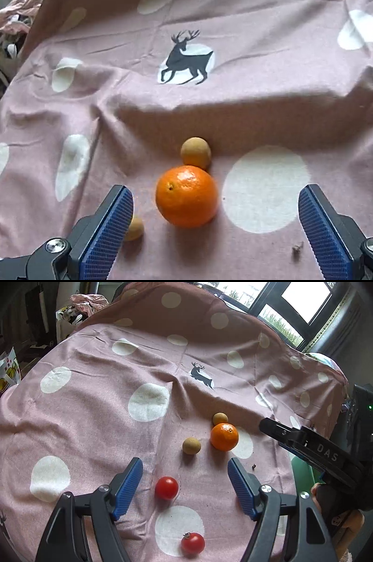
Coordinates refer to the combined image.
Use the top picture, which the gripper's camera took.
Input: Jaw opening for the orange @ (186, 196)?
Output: roughly 4.4 centimeters
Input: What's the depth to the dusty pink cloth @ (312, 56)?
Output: roughly 25.6 centimeters
